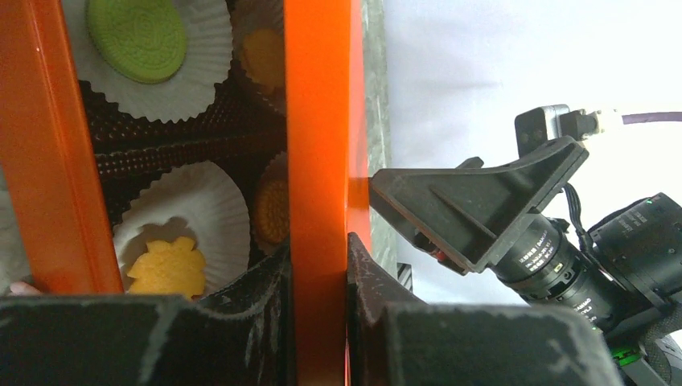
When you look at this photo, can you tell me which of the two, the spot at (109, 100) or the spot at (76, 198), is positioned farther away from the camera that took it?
That's the spot at (109, 100).
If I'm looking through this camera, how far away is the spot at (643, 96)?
Estimated at 409 millimeters.
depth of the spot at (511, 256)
Approximately 244 millimeters.
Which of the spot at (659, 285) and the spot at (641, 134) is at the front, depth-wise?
The closer one is the spot at (659, 285).
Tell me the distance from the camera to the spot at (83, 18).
I'd say 141 millimeters.
